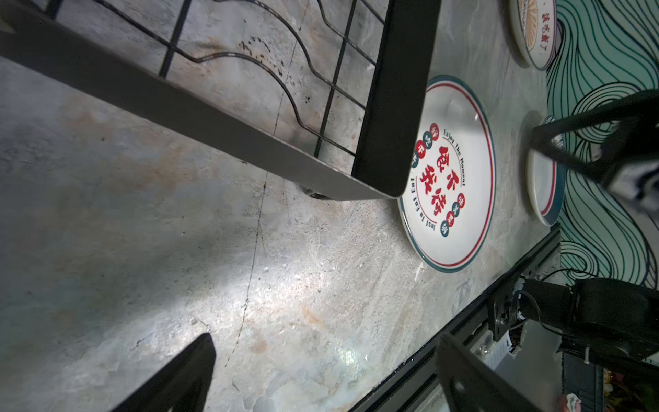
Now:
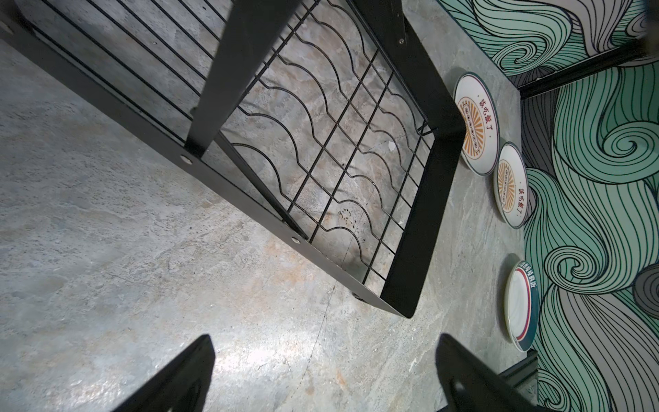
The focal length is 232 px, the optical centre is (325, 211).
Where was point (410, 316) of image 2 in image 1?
[400, 193]
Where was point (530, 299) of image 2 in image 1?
[556, 164]
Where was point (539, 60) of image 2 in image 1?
out of view
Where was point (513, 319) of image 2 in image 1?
[537, 191]
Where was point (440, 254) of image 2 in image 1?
[441, 117]
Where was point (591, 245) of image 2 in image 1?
[639, 73]
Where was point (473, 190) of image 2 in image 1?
[480, 15]
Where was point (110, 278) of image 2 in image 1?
out of view
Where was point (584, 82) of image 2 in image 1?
out of view
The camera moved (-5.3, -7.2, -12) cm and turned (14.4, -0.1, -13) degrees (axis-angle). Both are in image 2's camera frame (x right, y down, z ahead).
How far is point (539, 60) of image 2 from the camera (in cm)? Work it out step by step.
Same point in image 1: out of view, so can't triangulate
Depth by eye ≈ 63.2 cm
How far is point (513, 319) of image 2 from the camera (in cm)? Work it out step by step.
Same point in image 1: (537, 191)
Lens distortion: small, but non-square pixels can throw off triangulation
Depth by eye ≈ 56.1 cm
